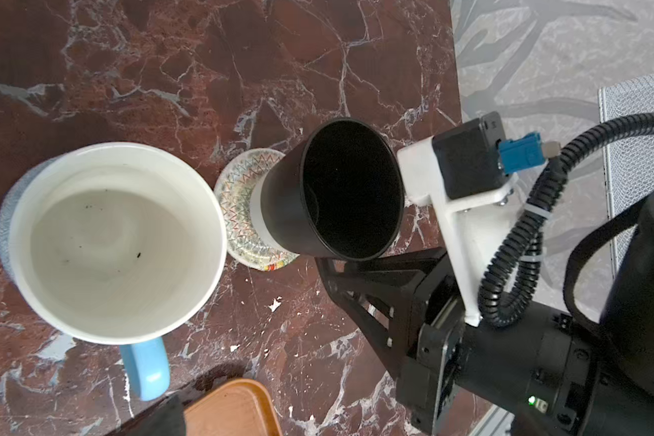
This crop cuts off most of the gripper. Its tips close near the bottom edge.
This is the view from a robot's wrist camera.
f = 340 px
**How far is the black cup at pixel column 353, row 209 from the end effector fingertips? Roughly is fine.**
208 mm

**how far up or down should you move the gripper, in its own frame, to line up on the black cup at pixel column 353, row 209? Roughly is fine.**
down 28 mm

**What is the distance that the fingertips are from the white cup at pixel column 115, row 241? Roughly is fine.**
215 mm

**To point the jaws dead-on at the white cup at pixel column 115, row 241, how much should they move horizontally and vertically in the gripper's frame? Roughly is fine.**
left 157 mm, down 23 mm

